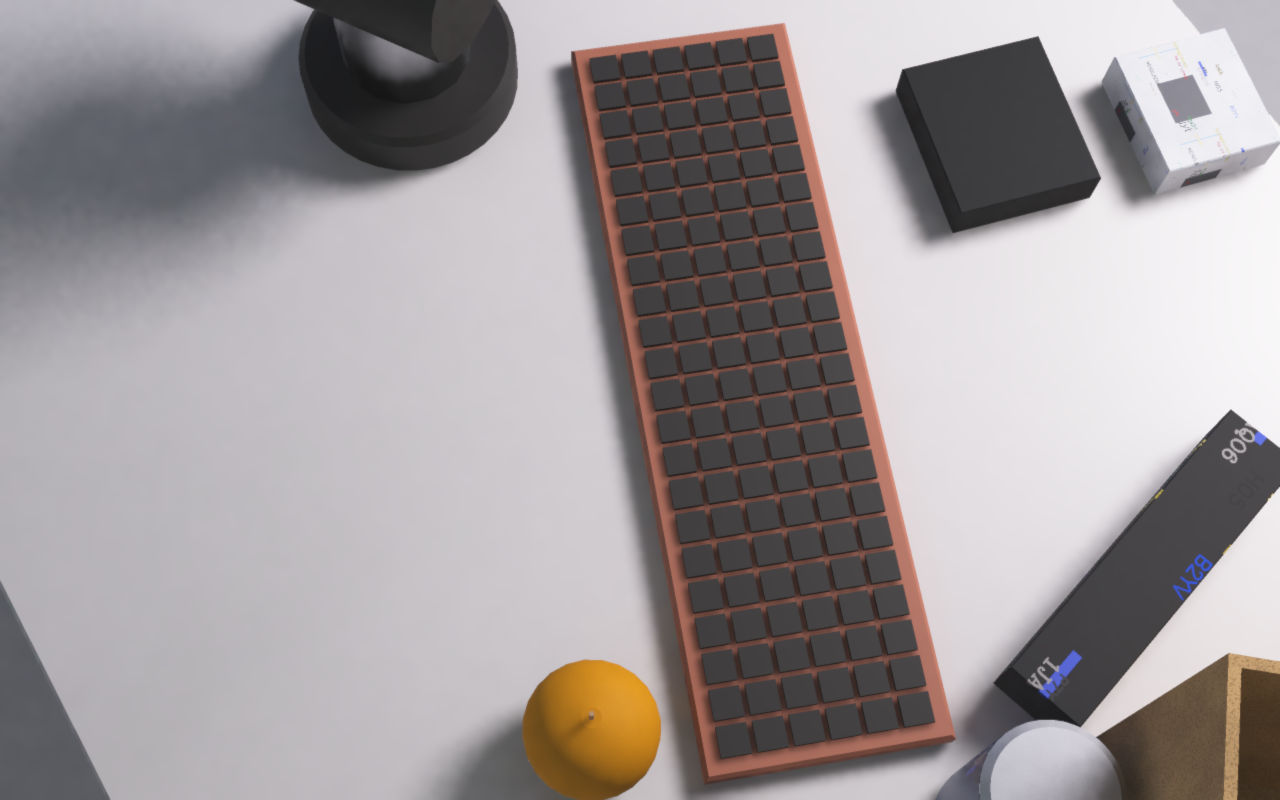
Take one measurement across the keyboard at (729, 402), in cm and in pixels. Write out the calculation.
Physical size ≈ 13.0 cm
Endpoints: (637, 419), (869, 377)
Apparent size = sqrt((869 - 637)^2 + (419 - 377)^2) = 236 px
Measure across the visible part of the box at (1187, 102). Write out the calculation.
Physical size ≈ 8.5 cm
Endpoints: (1160, 45), (1221, 175)
Apparent size = sqrt((1221 - 1160)^2 + (175 - 45)^2) = 144 px
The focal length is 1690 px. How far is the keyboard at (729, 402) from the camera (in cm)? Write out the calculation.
Distance = focal length * physical size / apparent size = 1690 * 13.0 / 236 = 93.1 cm
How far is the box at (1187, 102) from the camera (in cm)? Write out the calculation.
Distance = focal length * physical size / apparent size = 1690 * 8.5 / 144 = 99.8 cm
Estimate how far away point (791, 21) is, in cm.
102.7
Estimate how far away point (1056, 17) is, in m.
1.033
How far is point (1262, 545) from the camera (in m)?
0.913
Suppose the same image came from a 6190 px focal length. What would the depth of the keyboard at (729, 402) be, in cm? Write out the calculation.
Distance = focal length * physical size / apparent size = 6190 * 13.0 / 236 = 341.0 cm
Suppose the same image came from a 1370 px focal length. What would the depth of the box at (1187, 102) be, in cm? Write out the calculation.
Distance = focal length * physical size / apparent size = 1370 * 8.5 / 144 = 80.9 cm
